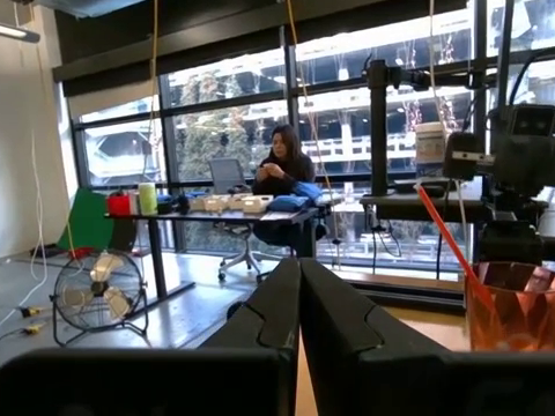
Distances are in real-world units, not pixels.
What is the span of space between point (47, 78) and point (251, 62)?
9.302ft

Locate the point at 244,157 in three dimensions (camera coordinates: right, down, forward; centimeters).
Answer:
(-34.3, -51.5, 384.2)

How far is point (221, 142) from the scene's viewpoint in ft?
12.907

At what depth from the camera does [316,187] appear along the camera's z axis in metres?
2.552

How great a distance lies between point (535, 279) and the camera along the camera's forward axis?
0.403 m

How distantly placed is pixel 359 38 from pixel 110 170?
10.802 ft

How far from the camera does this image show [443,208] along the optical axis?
972mm

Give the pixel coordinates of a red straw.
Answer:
[453, 245]

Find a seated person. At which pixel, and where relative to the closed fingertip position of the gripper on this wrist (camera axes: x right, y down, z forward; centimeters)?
(280, 163), offset (1.3, -36.8, 283.6)

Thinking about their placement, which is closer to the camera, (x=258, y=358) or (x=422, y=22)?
(x=258, y=358)

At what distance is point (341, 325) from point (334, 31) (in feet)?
11.801

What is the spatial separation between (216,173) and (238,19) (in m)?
1.477

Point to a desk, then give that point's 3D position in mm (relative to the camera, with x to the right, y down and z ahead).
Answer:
(193,214), at (-553, 42, 2442)

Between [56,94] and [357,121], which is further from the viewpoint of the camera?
[56,94]

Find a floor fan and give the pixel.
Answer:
[104,290]

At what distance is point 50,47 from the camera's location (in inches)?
181.87

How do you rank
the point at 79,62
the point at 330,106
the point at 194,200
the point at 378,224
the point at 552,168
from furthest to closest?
the point at 79,62 → the point at 330,106 → the point at 194,200 → the point at 378,224 → the point at 552,168

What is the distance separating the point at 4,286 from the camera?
3.745m

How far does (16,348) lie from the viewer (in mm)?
2416

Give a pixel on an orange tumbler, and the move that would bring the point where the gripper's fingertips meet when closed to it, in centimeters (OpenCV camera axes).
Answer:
(515, 305), offset (21.7, 7.2, 24.6)

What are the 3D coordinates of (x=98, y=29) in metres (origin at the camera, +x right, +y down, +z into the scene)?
(-2.097, -2.095, 4.294)

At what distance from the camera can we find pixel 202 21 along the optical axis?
3.694 meters
